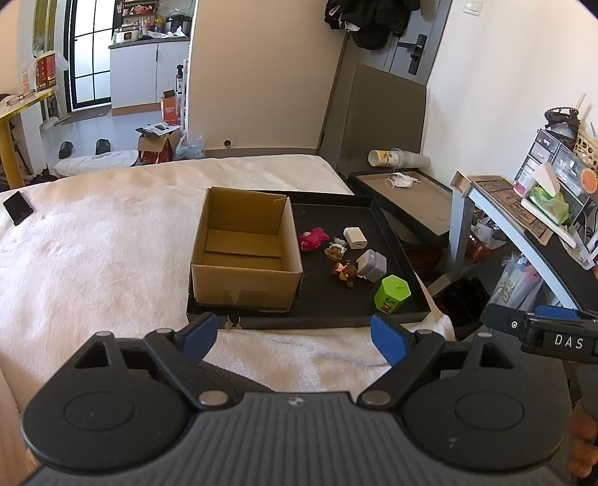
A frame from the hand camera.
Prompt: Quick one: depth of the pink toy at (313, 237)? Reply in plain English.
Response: The distance between the lens and the pink toy at (313, 237) is 21.4 inches.

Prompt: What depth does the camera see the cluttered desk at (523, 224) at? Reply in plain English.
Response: From the lens, the cluttered desk at (523, 224) is about 14.5 inches away.

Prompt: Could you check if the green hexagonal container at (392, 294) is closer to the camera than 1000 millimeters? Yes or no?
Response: Yes

